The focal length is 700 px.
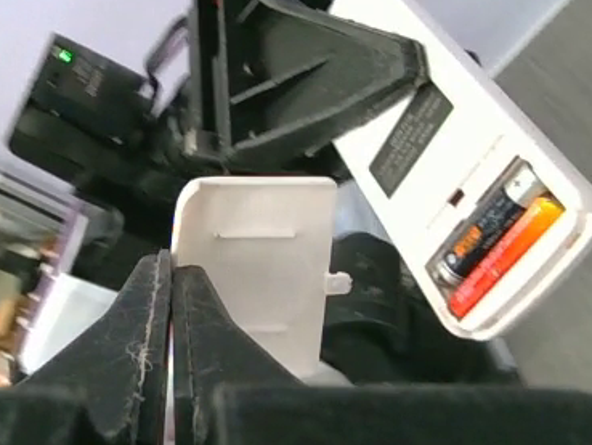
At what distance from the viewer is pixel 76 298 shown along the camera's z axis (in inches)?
17.71

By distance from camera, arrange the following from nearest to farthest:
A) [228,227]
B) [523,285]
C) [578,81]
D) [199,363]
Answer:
1. [199,363]
2. [228,227]
3. [523,285]
4. [578,81]

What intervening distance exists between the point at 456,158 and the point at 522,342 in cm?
34.1

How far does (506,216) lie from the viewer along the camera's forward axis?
193 millimetres

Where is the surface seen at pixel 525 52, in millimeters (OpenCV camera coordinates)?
(199, -151, 645)

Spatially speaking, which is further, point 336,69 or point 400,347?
point 400,347

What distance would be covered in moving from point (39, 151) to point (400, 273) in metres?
0.26

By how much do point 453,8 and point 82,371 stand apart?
68.8cm

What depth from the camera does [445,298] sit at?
0.21 meters

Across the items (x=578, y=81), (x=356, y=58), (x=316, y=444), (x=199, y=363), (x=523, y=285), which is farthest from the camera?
(x=578, y=81)

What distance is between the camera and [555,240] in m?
0.18

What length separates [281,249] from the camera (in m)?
0.15

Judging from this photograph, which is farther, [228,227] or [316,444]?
[228,227]

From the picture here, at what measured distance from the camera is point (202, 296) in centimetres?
11.8

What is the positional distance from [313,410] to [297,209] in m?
0.11

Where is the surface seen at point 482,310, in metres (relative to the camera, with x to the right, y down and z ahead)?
(0.049, 0.023, 0.197)

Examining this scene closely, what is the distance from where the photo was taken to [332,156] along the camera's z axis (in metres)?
0.29

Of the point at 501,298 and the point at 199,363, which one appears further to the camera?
the point at 501,298

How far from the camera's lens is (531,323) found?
51.4cm

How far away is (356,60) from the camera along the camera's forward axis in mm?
233

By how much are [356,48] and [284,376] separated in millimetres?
166

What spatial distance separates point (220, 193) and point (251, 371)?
0.06m

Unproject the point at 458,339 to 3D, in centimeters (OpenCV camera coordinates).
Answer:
(11.0, 8.1, 51.1)
